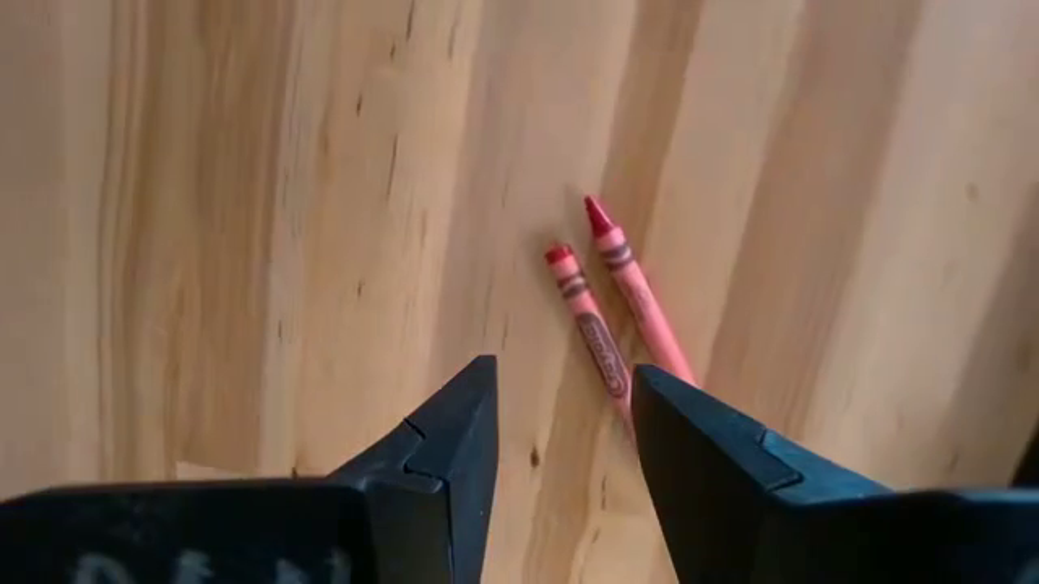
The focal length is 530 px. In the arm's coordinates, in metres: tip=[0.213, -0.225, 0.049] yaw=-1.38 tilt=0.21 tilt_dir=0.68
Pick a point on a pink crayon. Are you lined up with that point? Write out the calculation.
Pink crayon: at (611, 242)
Spot straight below the gripper: (583, 320)
Gap right in the picture ≈ 0.008 m
Gap up in the picture ≈ 0.025 m
Picture right, in the arm's axes = (cos(yaw), sin(yaw)) = (cos(-1.38), sin(-1.38)) = (0.190, -0.982)
Picture up, in the arm's axes = (-sin(yaw), cos(yaw)) = (0.982, 0.190)
Move = gap right × picture right + gap up × picture up = 0.008 × (0.190, -0.982) + 0.025 × (0.982, 0.190) = (0.026, -0.003) m
New position = tip + move = (0.213, -0.225) + (0.026, -0.003) = (0.239, -0.228) m
Length of the move = √(0.026² + (-0.003)²) = 0.026 m
Lined up (within 0.02 m)? 0.026 ≥ 0.02, so no
